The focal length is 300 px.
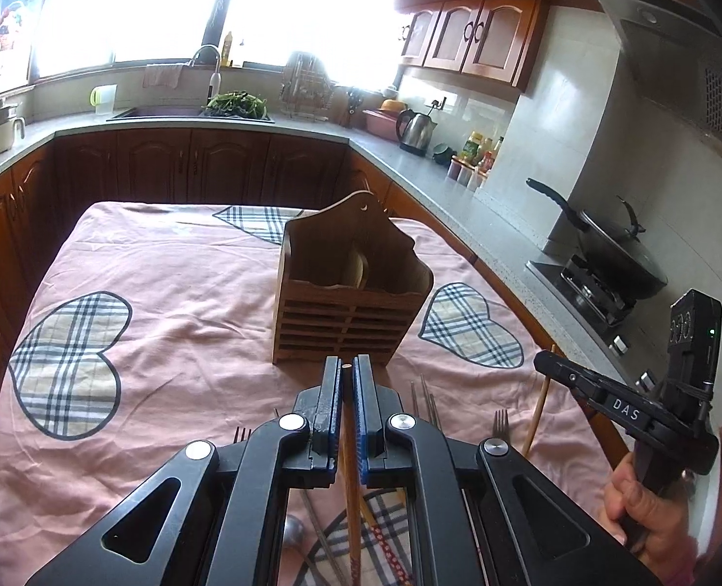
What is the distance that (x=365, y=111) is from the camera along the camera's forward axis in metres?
1.575

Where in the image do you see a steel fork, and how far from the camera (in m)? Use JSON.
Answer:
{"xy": [500, 421], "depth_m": 0.327}

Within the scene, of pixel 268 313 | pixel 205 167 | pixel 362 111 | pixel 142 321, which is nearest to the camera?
pixel 142 321

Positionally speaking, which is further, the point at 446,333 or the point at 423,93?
the point at 423,93

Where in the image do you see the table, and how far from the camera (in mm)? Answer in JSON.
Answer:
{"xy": [162, 279], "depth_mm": 350}

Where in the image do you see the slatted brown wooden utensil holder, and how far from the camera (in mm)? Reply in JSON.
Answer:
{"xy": [347, 304], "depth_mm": 284}

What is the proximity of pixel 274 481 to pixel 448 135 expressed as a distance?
5.604 ft

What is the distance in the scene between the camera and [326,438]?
7.1cm

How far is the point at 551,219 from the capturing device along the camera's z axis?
0.774 metres

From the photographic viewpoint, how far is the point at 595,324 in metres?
0.506

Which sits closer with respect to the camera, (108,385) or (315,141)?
(108,385)

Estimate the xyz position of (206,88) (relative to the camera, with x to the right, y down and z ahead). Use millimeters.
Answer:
(-837, -1132, 1232)

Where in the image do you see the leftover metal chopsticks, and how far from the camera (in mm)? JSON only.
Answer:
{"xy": [428, 399], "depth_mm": 339}

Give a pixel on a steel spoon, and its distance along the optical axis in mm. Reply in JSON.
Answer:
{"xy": [293, 542], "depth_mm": 179}

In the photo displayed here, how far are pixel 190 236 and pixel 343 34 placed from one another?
1898 mm

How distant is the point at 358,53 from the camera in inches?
61.74

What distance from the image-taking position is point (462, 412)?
1.107ft

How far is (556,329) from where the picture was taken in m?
0.483

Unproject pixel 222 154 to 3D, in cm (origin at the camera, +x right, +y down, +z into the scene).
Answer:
(-58.9, -59.7, 111.0)

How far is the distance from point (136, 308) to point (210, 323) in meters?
0.104

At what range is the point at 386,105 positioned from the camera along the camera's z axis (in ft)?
5.180

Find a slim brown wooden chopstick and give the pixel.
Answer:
[351,495]

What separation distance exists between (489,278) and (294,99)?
139.0 cm
